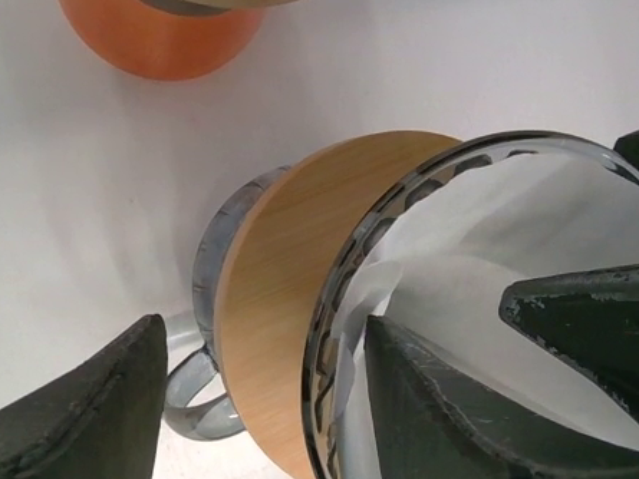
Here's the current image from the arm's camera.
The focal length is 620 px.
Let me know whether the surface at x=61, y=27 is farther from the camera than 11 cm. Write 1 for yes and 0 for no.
1
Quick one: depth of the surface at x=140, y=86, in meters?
0.265 m
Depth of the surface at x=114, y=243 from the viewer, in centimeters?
26.6 cm
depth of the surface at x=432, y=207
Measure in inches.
5.4 in
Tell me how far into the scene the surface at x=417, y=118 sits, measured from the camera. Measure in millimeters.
314 mm
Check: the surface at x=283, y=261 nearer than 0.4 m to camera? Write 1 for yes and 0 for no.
1
